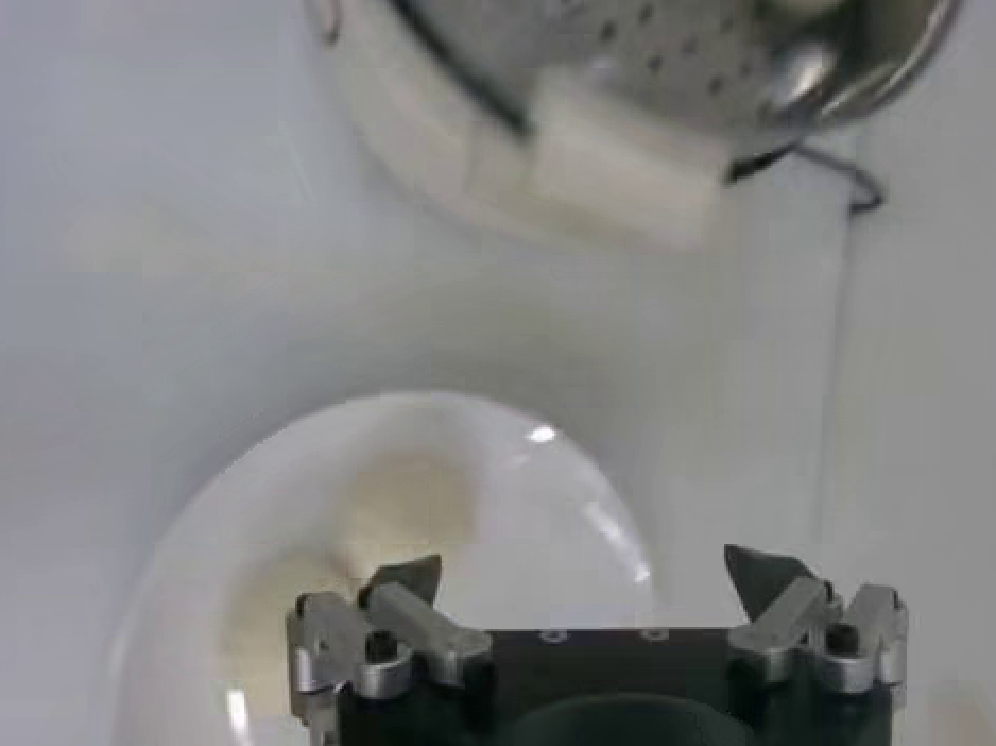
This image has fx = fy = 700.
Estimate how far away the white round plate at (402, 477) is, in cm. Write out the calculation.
Actual size ≈ 27.8 cm
Opposite edges: (116, 688), (593, 466)
Size in pixels = √((593 − 116)² + (688 − 466)²) = 526 px
Depth = focal length × actual size / size in pixels = 700 × 27.8 / 526 = 37.0 cm
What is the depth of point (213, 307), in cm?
37.8
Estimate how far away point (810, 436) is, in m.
0.543
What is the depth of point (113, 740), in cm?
33.9
